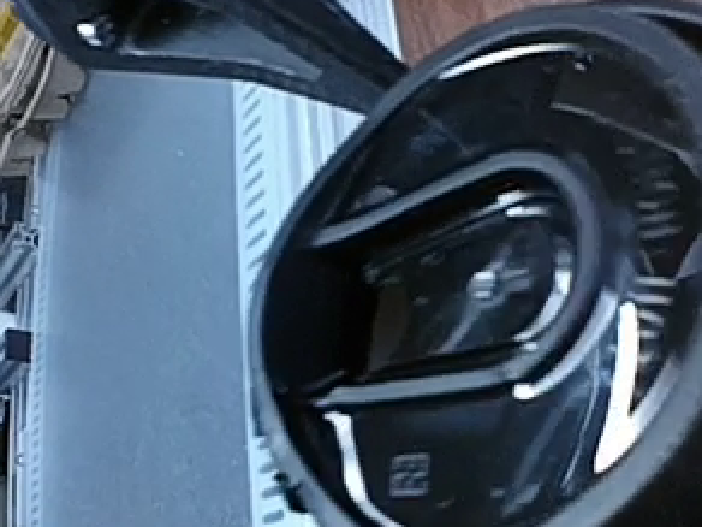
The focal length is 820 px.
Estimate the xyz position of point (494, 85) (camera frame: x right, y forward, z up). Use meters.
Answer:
(0.018, 0.100, 0.022)

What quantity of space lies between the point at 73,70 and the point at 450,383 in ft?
2.296

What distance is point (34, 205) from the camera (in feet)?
2.565

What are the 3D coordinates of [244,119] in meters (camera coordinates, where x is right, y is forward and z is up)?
(-0.056, 0.426, 0.076)

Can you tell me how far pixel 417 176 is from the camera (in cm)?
10.7

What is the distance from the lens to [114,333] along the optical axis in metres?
0.527

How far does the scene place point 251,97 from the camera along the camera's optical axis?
1.390 ft

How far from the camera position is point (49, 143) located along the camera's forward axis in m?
0.784

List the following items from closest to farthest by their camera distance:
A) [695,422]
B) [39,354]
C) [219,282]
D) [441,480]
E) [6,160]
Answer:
[695,422] → [441,480] → [219,282] → [39,354] → [6,160]

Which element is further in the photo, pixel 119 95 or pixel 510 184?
pixel 119 95

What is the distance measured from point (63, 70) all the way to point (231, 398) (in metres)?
0.447

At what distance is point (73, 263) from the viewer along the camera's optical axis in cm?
63.7

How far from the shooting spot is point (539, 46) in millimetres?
96

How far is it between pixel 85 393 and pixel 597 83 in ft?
1.719

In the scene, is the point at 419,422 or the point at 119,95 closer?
the point at 419,422

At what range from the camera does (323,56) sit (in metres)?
0.123

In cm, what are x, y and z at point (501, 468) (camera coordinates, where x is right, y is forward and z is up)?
(1.5, 7.7, -2.0)

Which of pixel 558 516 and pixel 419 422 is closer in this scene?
pixel 558 516

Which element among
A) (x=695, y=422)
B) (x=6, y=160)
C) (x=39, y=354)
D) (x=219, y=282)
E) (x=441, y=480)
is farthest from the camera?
(x=6, y=160)

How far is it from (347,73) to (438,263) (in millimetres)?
40

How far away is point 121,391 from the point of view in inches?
19.62

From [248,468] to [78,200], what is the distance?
37.8cm

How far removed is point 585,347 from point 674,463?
0.016 m
